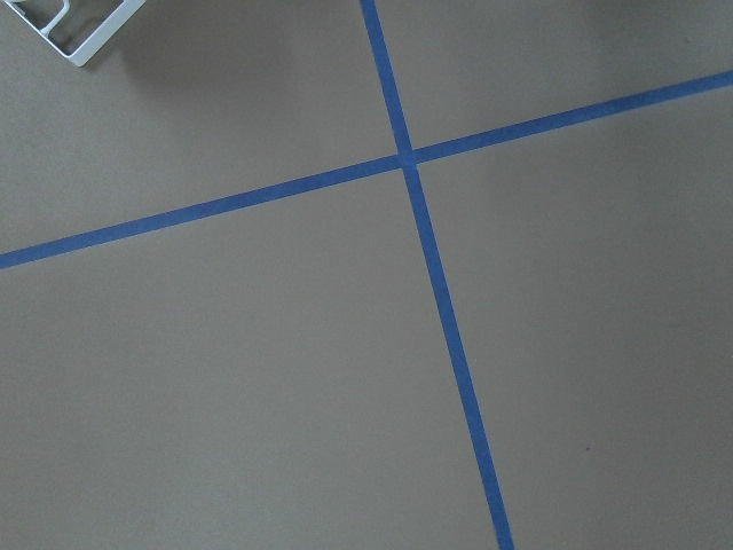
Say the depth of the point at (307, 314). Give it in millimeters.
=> Around 362 millimeters.
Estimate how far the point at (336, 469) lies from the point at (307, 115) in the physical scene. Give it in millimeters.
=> Around 242 millimeters.
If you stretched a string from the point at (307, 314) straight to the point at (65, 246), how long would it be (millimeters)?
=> Around 174 millimeters.
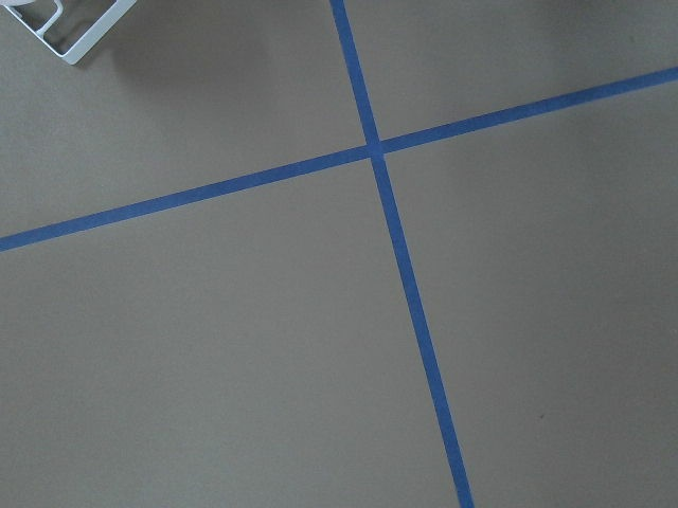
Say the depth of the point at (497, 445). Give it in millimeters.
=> Around 356 millimeters.
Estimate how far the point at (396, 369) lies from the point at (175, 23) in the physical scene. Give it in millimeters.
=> Around 307 millimeters.
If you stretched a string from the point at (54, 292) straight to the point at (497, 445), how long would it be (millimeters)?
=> Around 344 millimeters.
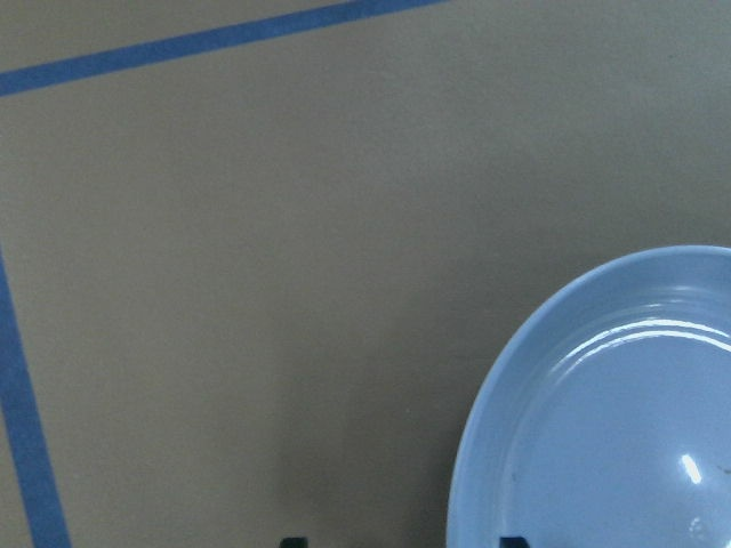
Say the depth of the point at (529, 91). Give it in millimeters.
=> Around 230 millimeters.
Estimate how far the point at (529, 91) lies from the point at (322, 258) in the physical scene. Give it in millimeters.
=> Around 118 millimeters.
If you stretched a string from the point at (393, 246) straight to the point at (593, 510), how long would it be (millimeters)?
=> Around 117 millimeters.
